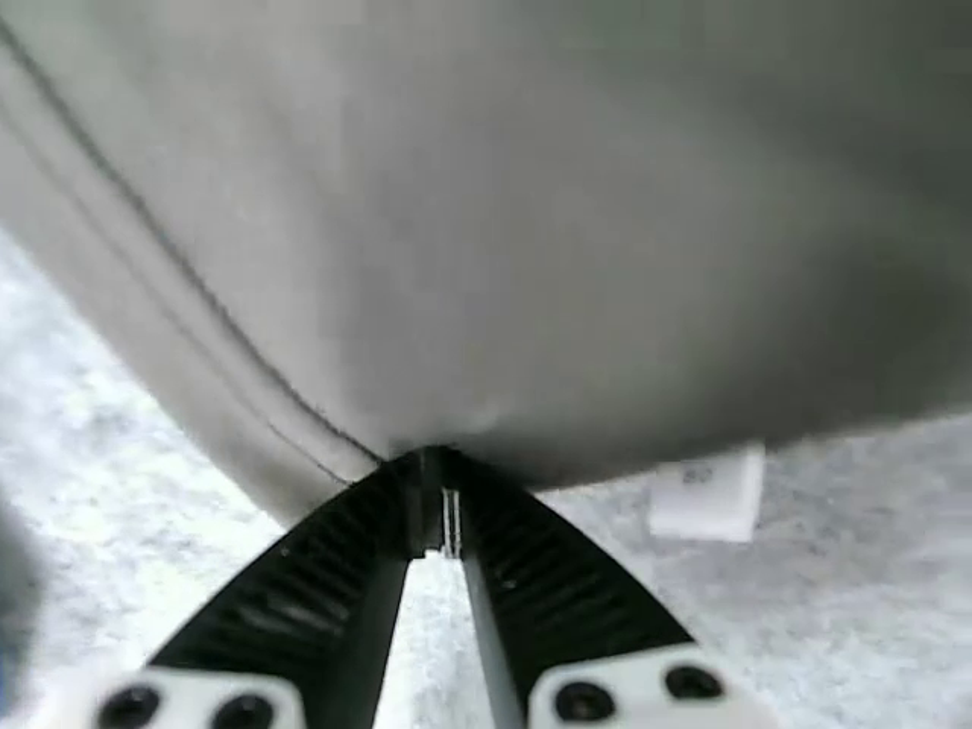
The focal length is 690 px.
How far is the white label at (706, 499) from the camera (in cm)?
13.6
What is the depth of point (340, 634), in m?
0.112
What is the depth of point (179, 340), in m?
0.147
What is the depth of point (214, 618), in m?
0.114
